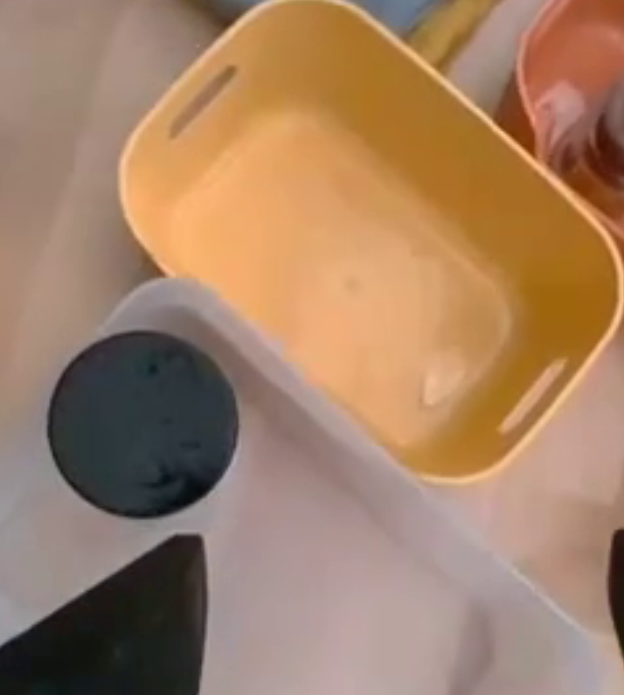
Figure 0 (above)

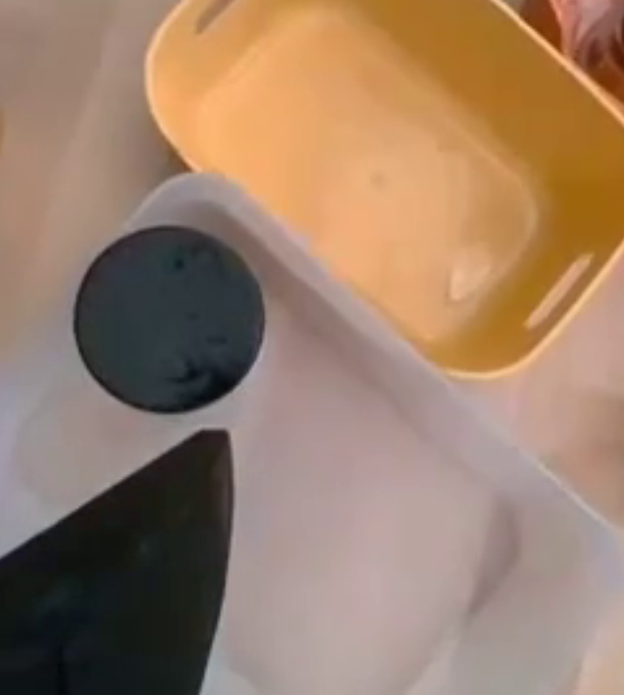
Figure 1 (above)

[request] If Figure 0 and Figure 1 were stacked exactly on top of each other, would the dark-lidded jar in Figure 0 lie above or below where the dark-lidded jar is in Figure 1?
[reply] below
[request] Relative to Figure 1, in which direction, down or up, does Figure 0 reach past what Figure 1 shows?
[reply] up
